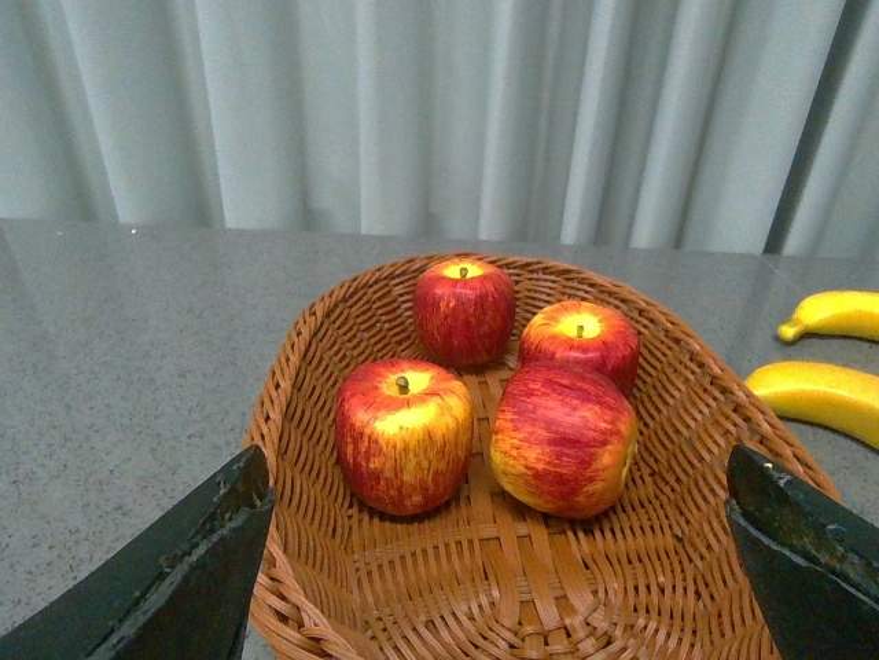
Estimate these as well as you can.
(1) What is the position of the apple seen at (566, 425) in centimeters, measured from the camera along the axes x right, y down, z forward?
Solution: (5.5, 3.8, 23.7)
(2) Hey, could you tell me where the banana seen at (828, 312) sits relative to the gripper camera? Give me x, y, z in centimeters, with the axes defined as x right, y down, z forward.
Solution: (32.7, -2.1, 45.5)
